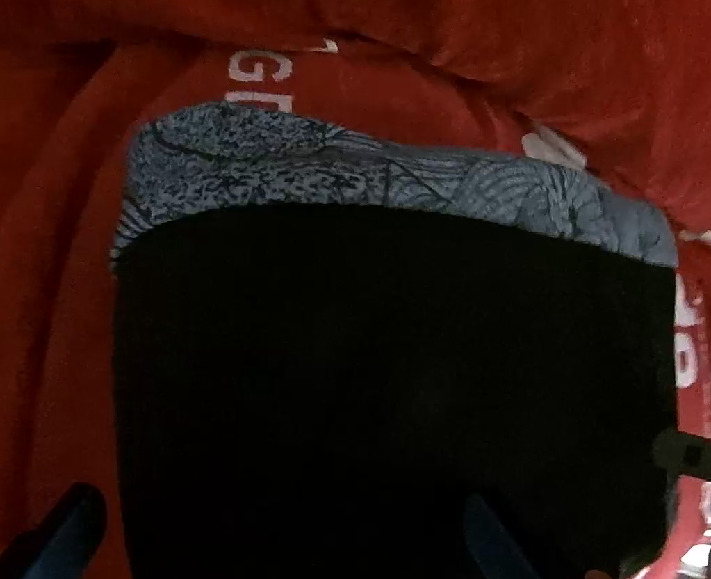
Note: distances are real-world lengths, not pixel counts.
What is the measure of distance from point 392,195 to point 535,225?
6.8 centimetres

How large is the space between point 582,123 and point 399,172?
0.241 meters

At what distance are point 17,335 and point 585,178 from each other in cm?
24.4

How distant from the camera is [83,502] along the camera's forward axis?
0.080 metres

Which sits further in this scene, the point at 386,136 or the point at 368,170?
the point at 386,136

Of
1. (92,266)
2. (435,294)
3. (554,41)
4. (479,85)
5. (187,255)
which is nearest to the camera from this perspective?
(187,255)

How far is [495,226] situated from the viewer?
0.432 feet

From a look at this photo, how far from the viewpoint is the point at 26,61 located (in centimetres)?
14.7

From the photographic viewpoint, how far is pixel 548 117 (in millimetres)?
277

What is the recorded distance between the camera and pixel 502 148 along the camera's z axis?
10.62 inches

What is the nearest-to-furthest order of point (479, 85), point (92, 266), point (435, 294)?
1. point (435, 294)
2. point (92, 266)
3. point (479, 85)

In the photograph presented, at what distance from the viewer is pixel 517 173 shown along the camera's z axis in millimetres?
138

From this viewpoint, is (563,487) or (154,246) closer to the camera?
(154,246)

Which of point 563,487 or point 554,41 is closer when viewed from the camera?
point 563,487

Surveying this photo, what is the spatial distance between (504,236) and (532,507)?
86 millimetres

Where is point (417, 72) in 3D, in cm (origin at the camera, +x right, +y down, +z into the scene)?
(4.4, -13.9, 24.8)

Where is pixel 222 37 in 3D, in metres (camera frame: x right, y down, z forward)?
(-0.059, -0.129, 0.182)

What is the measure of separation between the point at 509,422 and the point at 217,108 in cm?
12.0

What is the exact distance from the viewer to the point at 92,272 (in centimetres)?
14.3

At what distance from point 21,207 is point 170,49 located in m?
0.111

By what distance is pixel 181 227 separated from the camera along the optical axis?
0.090 metres

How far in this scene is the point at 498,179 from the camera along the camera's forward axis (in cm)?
13.1

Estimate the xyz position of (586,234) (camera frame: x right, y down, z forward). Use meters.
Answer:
(0.100, -0.027, 0.165)
